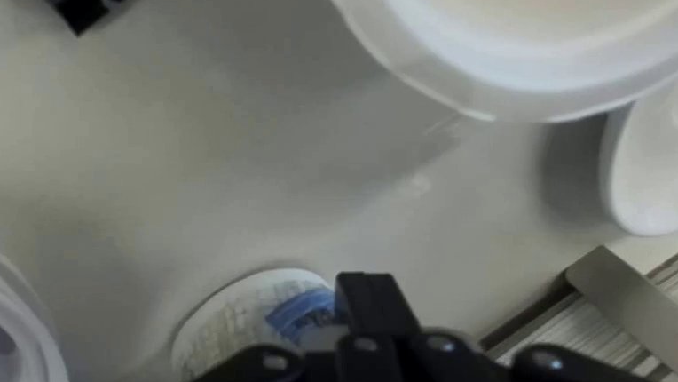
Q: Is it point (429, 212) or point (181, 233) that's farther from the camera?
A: point (429, 212)
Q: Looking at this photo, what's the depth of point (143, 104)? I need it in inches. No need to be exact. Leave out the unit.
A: 6
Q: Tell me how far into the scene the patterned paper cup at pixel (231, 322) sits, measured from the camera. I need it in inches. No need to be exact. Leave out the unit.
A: 8
